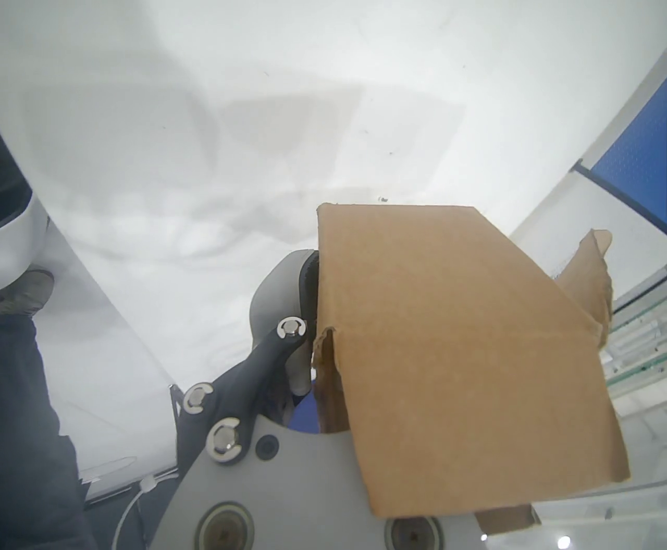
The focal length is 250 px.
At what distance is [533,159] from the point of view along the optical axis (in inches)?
11.39

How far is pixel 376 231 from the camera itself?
0.348 ft

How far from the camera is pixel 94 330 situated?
3.346 feet

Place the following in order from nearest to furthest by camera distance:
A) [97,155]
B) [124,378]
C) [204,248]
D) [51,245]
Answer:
[97,155] → [204,248] → [51,245] → [124,378]

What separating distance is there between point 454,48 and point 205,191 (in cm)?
16.3

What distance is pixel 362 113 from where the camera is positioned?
0.141 metres

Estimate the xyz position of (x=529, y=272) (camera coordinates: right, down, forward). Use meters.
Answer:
(0.079, -0.001, 0.092)

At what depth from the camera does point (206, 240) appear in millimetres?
156

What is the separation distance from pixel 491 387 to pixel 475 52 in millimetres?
192

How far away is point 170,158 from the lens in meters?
0.112

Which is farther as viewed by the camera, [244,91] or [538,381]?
[244,91]

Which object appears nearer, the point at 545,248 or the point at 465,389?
the point at 465,389

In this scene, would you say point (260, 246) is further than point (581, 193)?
No

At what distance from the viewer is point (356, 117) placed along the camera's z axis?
0.463ft

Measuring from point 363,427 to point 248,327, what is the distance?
228 millimetres

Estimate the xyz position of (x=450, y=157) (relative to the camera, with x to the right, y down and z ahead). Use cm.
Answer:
(11.0, -10.2, 21.2)

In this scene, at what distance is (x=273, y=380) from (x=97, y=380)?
1793mm

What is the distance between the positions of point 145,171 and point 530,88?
28.8 cm

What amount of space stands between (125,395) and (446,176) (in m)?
2.083

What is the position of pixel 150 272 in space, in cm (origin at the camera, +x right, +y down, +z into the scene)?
(-10.9, -0.2, 15.4)

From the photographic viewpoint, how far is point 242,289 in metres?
0.211

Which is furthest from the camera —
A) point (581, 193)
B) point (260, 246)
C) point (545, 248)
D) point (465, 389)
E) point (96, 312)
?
point (545, 248)

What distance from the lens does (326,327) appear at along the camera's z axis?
0.070 metres
